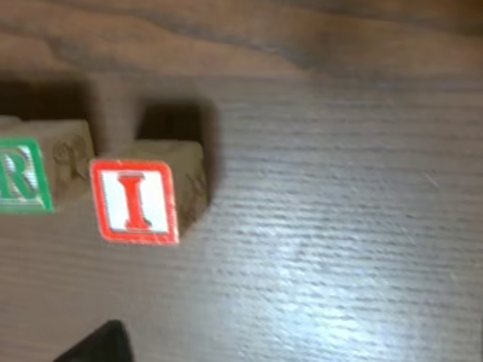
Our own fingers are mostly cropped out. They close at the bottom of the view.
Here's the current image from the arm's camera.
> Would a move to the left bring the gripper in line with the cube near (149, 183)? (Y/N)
Y
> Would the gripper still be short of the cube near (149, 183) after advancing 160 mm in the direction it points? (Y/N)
N
